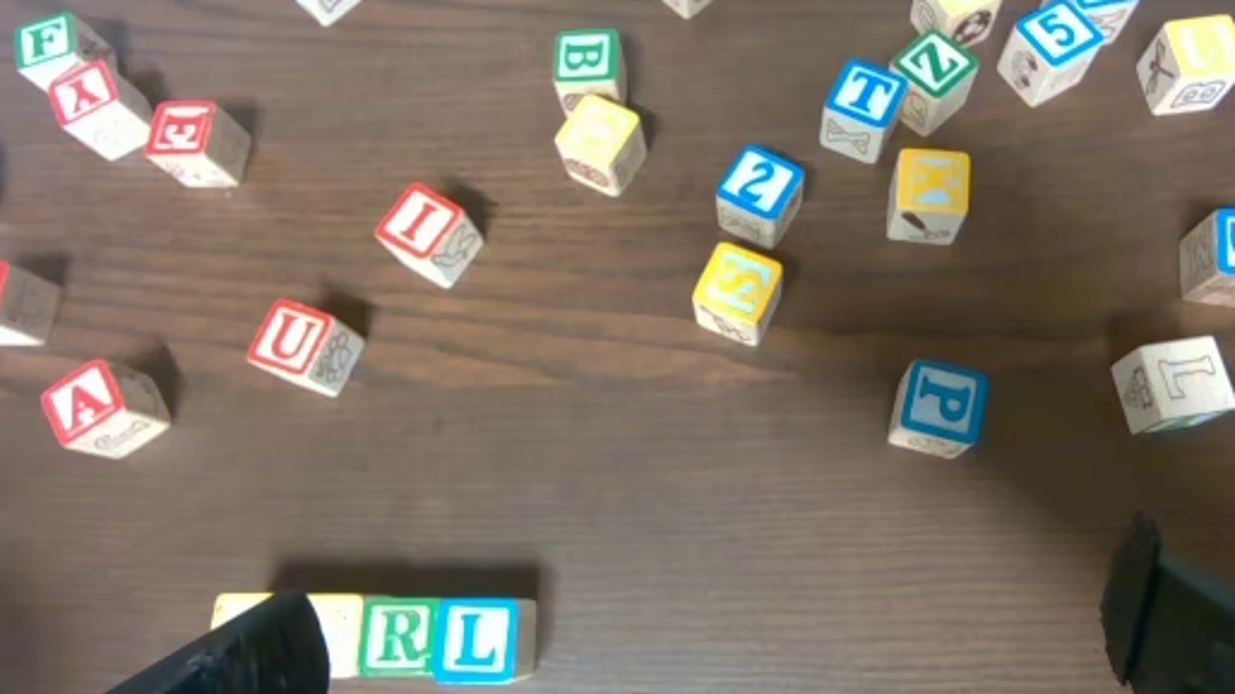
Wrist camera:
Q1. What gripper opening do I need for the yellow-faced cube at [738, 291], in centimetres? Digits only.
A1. 3.3

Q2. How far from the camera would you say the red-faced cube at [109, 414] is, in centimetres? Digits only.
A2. 33.0

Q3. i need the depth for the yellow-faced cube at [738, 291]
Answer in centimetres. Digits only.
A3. 32.6

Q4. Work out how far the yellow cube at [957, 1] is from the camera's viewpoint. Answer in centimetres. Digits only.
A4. 36.4

